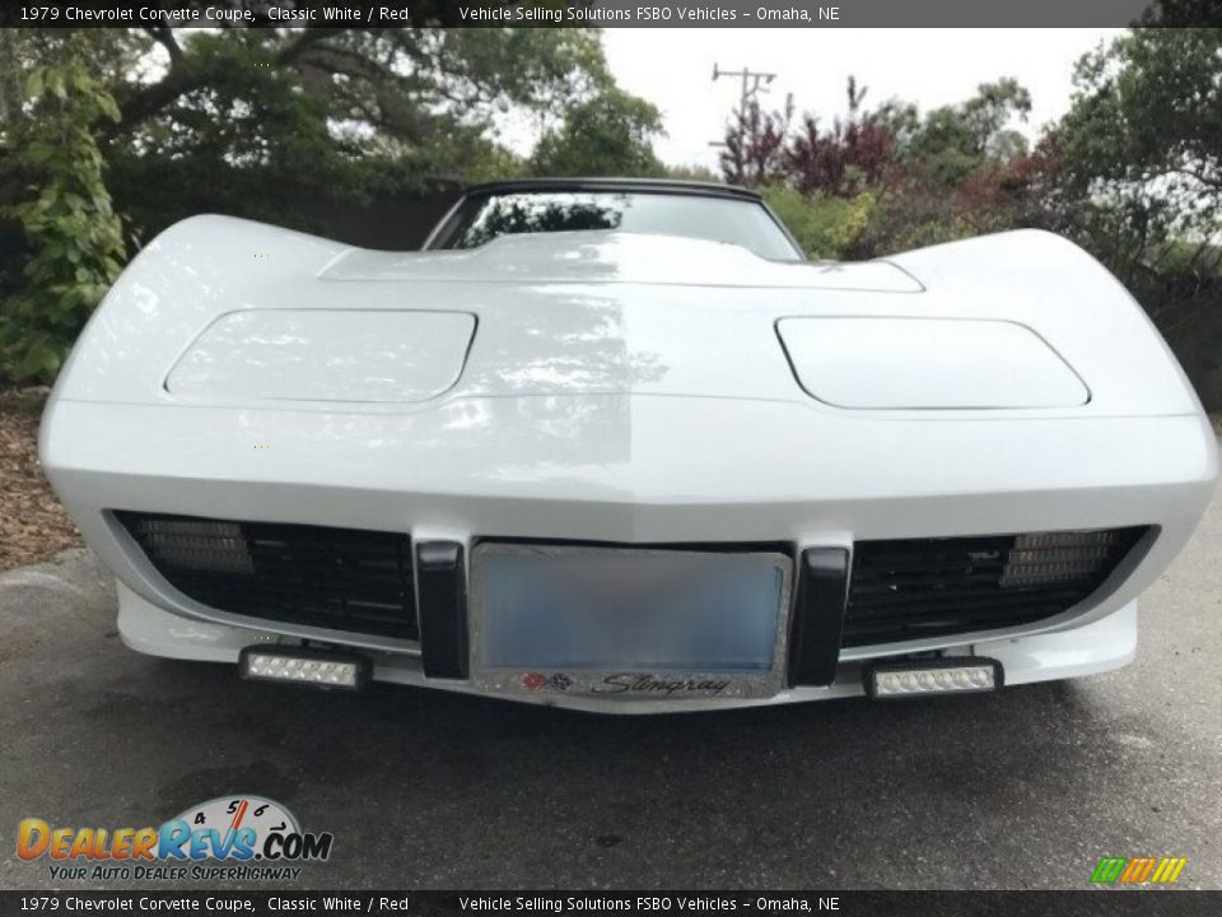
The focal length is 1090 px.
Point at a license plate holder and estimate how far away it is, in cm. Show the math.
Position in the image: (630, 620)
Endpoints: (470, 618), (788, 623)
Size in the image = sqrt((788 - 470)^2 + (623 - 618)^2) = 318 px
Real size: about 34.8 cm
Distance = focal length * real size / size in the image = 1090 * 34.8 / 318 = 119.3 cm
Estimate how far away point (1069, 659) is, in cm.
139.5
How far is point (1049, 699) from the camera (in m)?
1.640
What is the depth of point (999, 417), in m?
1.244
